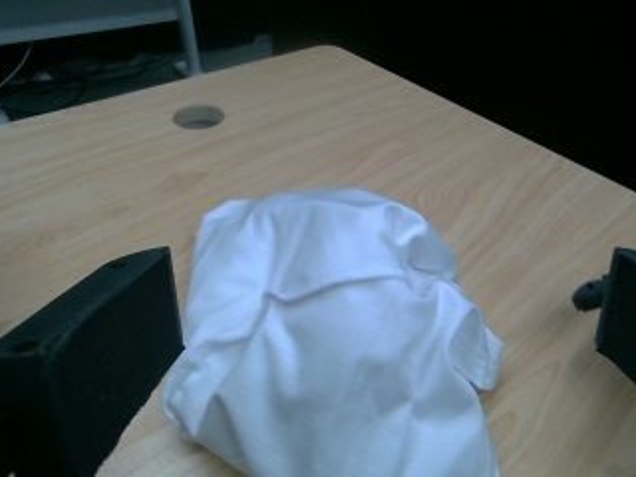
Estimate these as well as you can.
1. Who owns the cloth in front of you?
I can't tell from the photo who owns it.
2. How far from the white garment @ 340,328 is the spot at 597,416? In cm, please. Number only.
16.3
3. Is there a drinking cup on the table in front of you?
No, there isn't.
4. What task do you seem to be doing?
Probably handling or folding a cloth
